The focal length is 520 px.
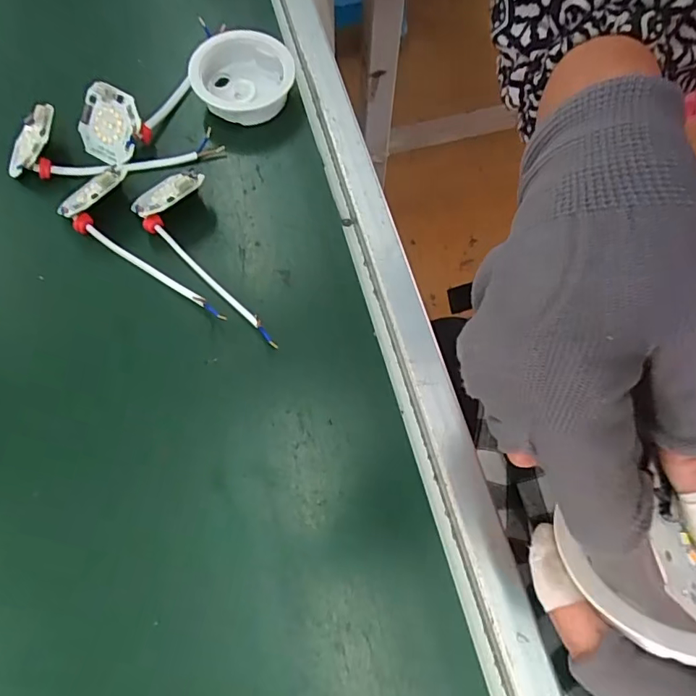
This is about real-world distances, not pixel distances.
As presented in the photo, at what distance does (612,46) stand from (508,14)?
53mm

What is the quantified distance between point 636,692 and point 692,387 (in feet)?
0.314

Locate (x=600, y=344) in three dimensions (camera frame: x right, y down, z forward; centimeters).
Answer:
(6.3, -0.1, 13.0)

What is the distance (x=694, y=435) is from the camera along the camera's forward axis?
13.4 cm

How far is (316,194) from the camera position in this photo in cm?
36.1

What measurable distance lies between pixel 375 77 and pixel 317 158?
15.87 inches

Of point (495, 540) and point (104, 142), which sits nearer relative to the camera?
point (495, 540)

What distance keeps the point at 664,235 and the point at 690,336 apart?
2.7cm

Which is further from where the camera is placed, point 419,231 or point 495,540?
point 419,231

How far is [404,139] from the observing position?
1191 mm

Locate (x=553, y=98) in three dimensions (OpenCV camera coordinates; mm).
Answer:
(79, -96, 200)

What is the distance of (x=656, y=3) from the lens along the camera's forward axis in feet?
0.606

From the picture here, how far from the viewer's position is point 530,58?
20.7 centimetres

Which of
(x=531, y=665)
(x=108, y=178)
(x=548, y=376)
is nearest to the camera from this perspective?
(x=548, y=376)

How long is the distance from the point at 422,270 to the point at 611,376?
3.600 ft

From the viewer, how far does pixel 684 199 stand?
13.6cm

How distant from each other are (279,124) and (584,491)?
1.105ft

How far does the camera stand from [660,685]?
0.154m

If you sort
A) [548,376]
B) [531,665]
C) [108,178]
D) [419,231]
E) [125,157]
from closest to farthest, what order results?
[548,376], [531,665], [108,178], [125,157], [419,231]

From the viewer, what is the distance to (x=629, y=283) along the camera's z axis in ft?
0.434

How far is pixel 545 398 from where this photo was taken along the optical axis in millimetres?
132

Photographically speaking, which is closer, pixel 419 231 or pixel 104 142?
pixel 104 142

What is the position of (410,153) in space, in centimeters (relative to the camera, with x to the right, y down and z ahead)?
(14.5, -45.3, 121.2)
